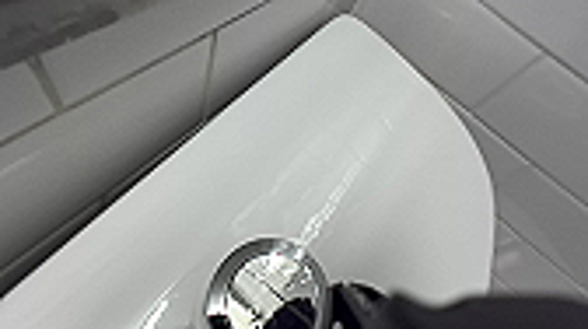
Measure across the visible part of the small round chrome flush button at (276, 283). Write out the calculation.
Actual size ~ 5.0 cm
Edges: (215, 283), (323, 283)
Apparent size = 323 - 215 = 108 px
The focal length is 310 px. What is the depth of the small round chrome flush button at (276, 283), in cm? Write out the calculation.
Depth = focal length * actual size / apparent size = 310 * 5.0 / 108 = 14.4 cm
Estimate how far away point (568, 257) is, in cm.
33.1
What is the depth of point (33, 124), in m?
0.106
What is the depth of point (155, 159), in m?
0.197
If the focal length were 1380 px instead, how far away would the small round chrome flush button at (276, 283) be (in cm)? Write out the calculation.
Depth = focal length * actual size / apparent size = 1380 * 5.0 / 108 = 63.9 cm
